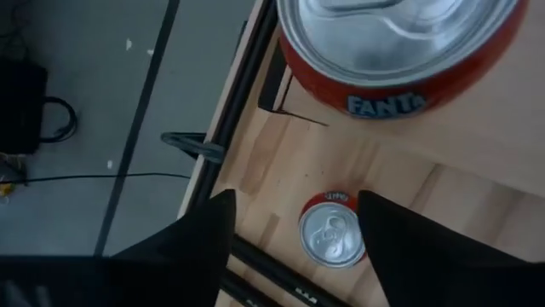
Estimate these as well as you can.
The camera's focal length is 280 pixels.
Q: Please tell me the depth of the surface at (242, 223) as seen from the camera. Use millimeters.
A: 392 mm.
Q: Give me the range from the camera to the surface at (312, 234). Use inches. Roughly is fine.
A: 9 in.
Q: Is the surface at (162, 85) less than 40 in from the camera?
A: No.
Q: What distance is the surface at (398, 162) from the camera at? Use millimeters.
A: 311 mm.
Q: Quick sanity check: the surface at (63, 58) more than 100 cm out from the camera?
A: Yes.
